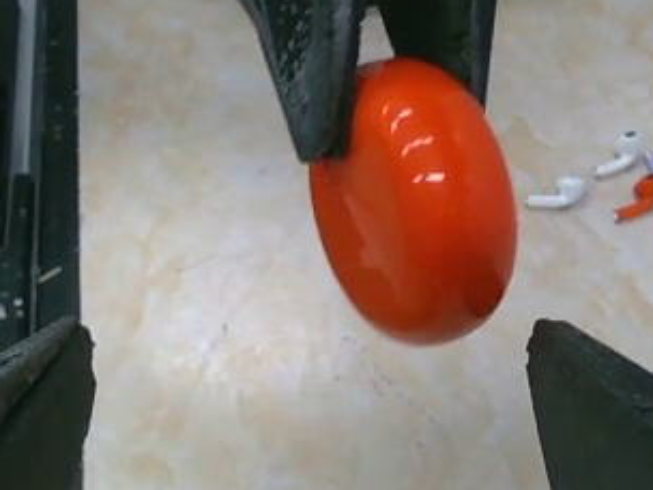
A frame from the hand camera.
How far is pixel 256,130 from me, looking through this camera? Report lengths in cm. 47.8
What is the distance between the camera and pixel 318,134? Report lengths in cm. 13.5
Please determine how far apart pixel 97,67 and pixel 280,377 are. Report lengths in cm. 23.8
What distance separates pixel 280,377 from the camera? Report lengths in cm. 39.7
